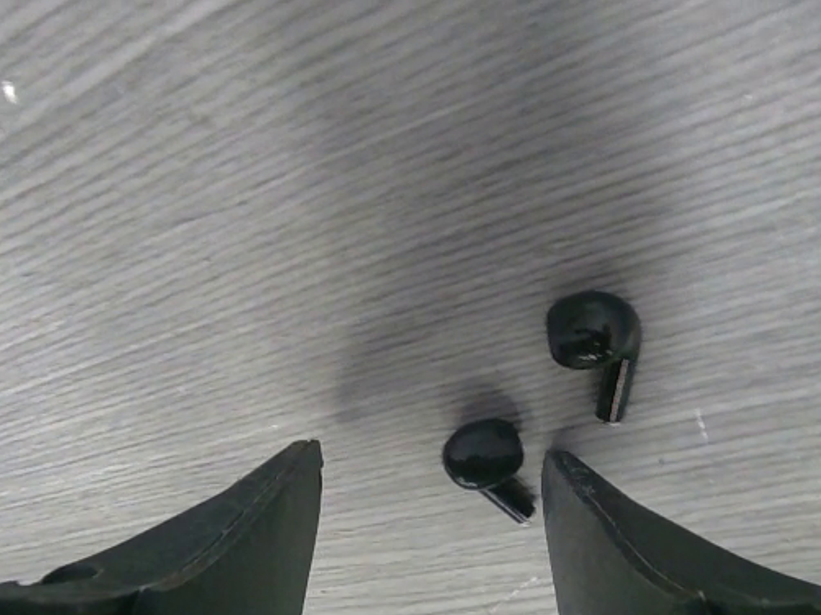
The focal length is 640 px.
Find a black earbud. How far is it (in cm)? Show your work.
Pixel: (483, 455)
Opposite edges: (453, 481), (519, 468)
Apparent span = √((519 - 453)² + (481 - 468)²) = 67 px
Real span ≈ 1.5 cm
Depth = focal length · real span / apparent span = 640 · 1.5 / 67 = 14.3 cm
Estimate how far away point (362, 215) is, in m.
0.129
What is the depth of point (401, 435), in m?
0.156
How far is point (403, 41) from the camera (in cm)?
11.1
